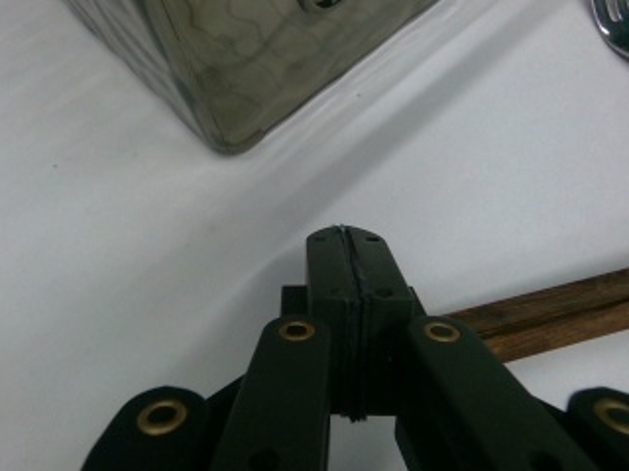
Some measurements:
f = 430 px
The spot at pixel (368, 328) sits 7.6 centimetres from the camera.
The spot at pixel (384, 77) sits 14.0 centimetres from the camera.
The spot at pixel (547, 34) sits 14.1 centimetres from the camera.
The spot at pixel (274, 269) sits 11.9 centimetres from the camera.
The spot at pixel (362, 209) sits 12.4 centimetres from the camera.
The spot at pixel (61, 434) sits 10.7 centimetres from the camera.
